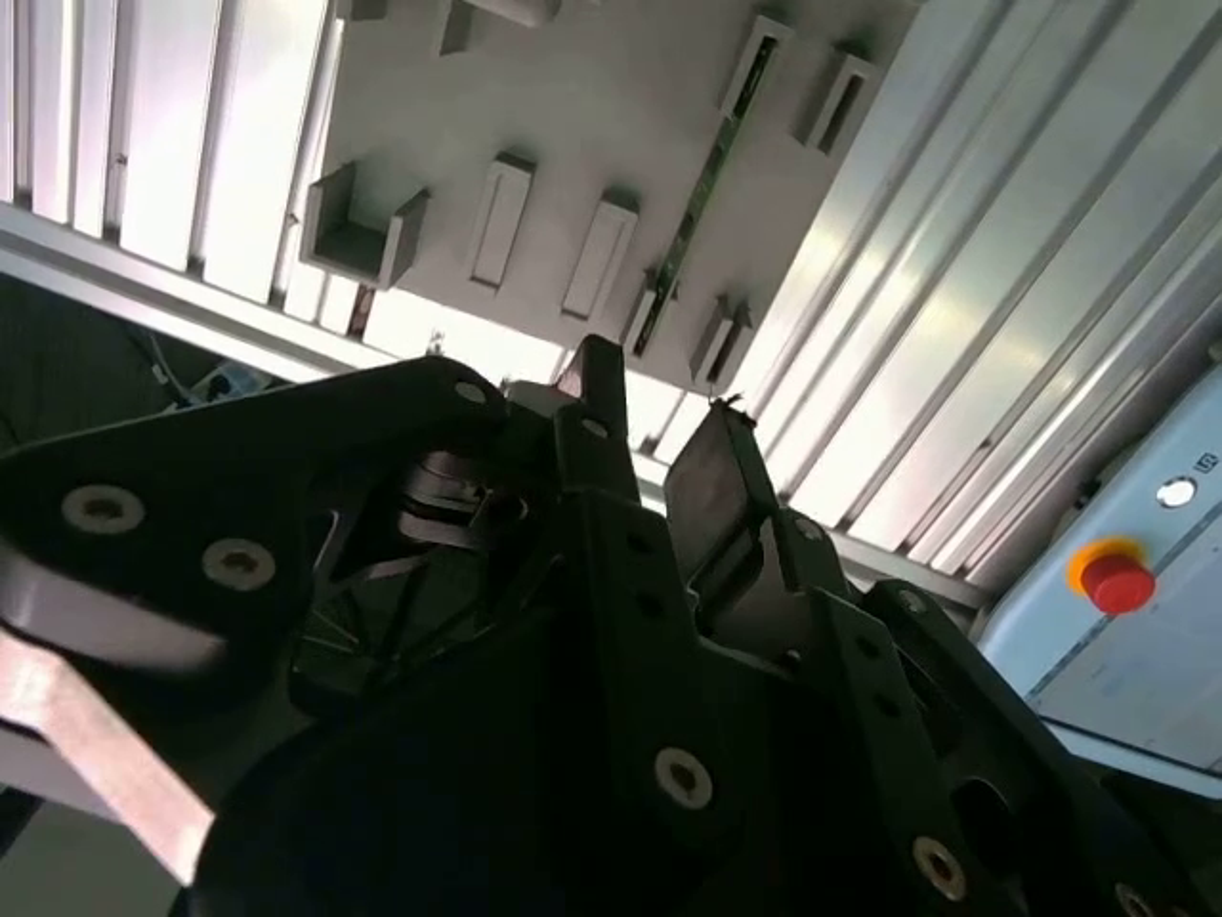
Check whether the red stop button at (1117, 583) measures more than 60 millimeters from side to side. no
